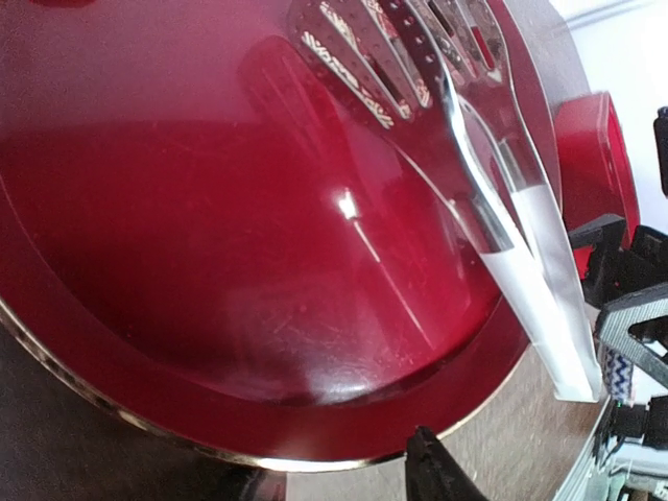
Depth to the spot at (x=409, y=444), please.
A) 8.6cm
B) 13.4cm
A) 8.6cm
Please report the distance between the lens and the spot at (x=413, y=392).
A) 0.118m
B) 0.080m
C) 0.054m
A) 0.118m
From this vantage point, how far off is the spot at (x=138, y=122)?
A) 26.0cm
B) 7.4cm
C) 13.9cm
B) 7.4cm
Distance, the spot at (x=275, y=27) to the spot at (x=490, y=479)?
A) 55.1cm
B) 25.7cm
B) 25.7cm
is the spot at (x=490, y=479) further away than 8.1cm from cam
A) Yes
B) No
A) Yes
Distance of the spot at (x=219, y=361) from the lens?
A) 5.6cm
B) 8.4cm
B) 8.4cm
